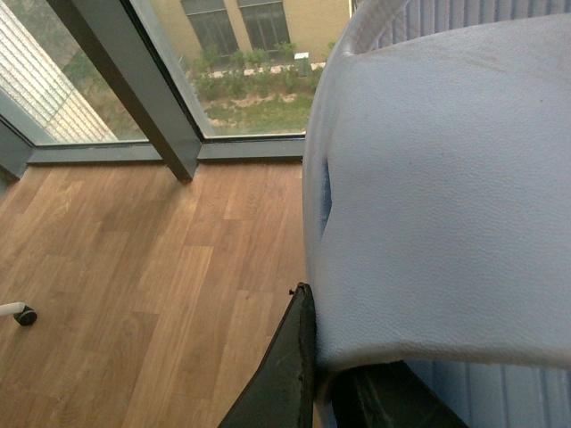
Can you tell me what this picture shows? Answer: It shows a pale blue, slipper-like item with a ribbed surface close to the camera, above a wood-look floor beside large windows.
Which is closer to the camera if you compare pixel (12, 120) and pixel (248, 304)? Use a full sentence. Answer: When pixel (12, 120) and pixel (248, 304) are compared by distance to the camera, the closer is pixel (248, 304).
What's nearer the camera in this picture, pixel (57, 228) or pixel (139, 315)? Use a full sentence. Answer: For pixel (57, 228) versus pixel (139, 315), closer to the camera is pixel (139, 315).
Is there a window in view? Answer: Yes, there are large windows with dark frames in view.
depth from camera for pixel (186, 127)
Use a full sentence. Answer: The camera is separated from pixel (186, 127) by 45.7 in.
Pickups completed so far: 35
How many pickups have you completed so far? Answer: I have completed 35 pickups so far.
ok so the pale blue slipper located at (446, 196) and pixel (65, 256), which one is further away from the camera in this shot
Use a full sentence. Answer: Ranking the pale blue slipper located at (446, 196) and pixel (65, 256) by depth, the farther comes out as pixel (65, 256).
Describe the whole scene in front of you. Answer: A pale blue item with a smooth band and a ribbed surface fills much of the right side, with dark gripper parts below it. Behind it is a brown wood-look floor, with part of a caster wheel at the left edge. Large framed windows at the top look out on greenery and a tan building.
